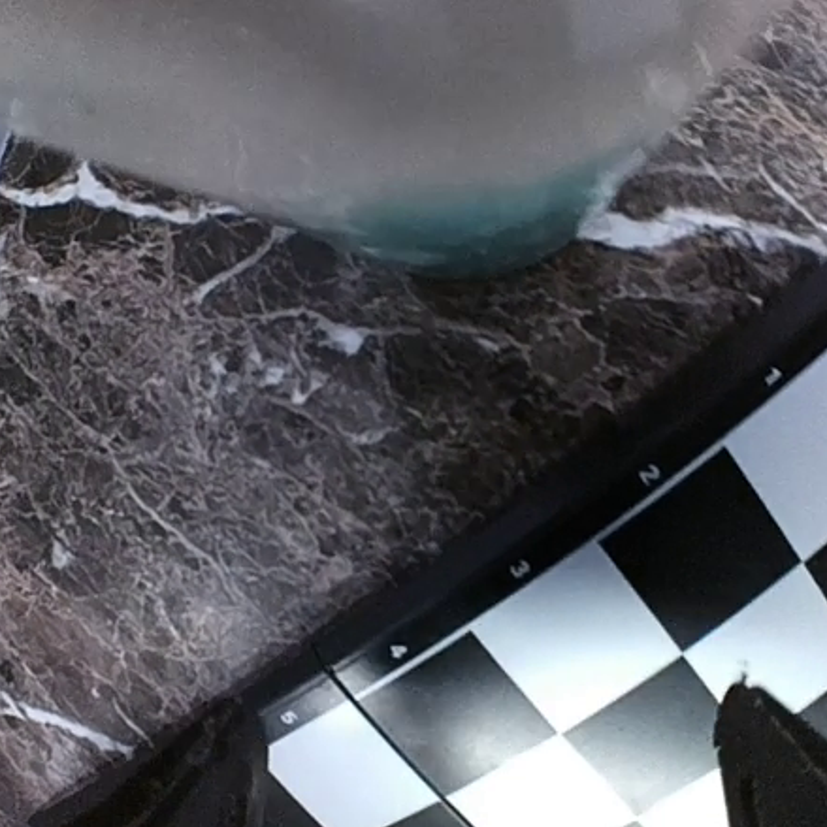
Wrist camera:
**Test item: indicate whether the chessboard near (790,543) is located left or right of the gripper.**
The lateral correction needed for the chessboard is to the right.

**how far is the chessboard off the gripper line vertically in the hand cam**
Viewed through the wrist-mounted camera, the chessboard is displaced vertically from the gripper's boresight by 0.8 cm up.

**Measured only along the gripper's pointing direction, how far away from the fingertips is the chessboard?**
The approach-axis offset between the TCP and the chessboard is 3.5 cm.

